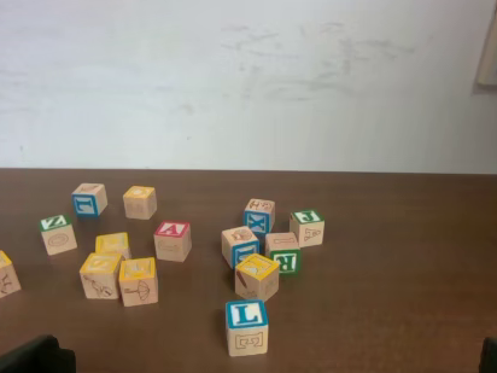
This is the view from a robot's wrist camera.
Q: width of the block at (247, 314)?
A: The block at (247, 314): about 1.2 inches.
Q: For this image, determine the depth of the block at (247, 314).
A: It's about 12.0 inches away.
